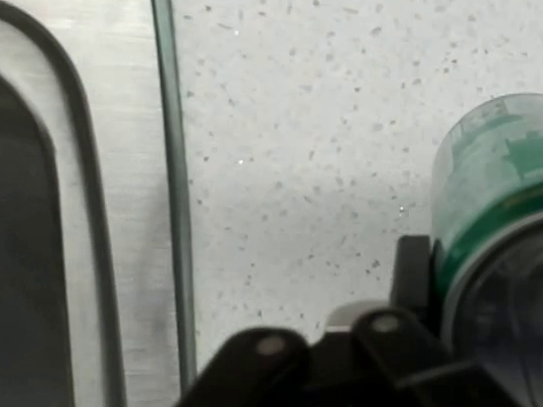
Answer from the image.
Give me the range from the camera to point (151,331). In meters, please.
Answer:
0.308
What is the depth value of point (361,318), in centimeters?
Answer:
12.4
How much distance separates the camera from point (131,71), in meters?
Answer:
0.285
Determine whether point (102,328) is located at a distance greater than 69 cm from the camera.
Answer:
no
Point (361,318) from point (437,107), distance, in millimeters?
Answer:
171
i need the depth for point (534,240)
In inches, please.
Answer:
5.1
